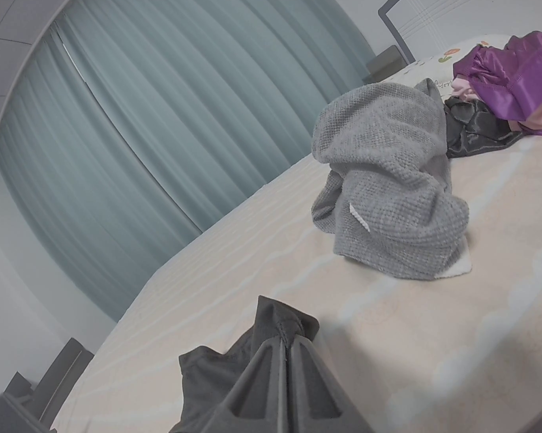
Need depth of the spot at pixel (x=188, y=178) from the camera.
approx. 133.5 centimeters

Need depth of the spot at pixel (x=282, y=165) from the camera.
approx. 131.3 centimeters

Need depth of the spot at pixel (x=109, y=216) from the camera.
approx. 141.1 centimeters

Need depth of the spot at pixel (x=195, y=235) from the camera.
approx. 146.7 centimeters

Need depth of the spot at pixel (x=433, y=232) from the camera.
approx. 9.2 centimeters

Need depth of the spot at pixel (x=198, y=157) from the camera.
approx. 129.4 centimeters

